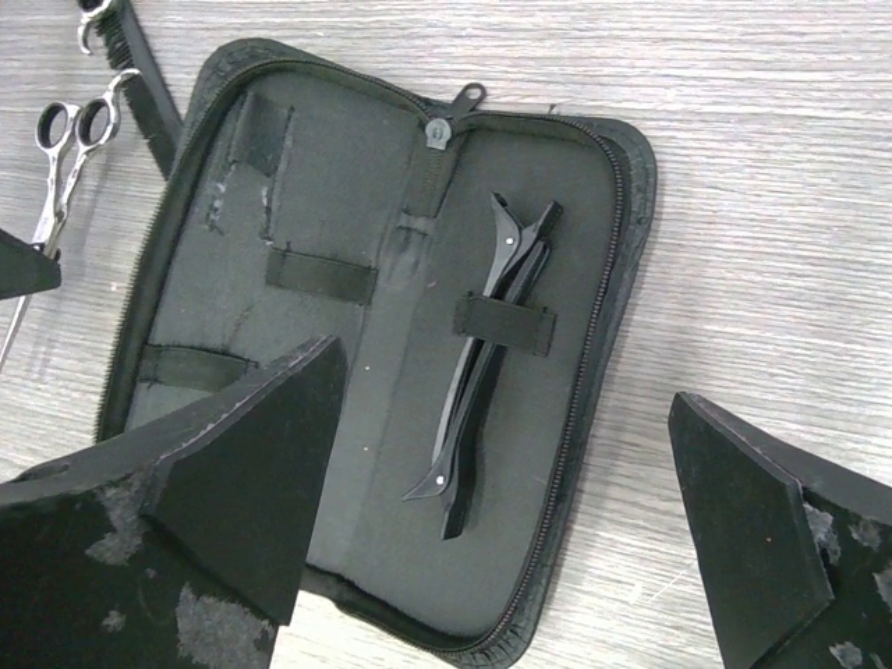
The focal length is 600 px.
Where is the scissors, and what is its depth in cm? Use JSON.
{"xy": [78, 135], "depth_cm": 30.7}
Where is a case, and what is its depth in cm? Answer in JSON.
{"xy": [349, 187], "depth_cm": 25.1}
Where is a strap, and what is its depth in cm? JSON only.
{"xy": [513, 326], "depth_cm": 22.4}
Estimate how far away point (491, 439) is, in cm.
22.9
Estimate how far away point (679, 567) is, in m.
0.225
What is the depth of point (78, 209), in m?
0.310
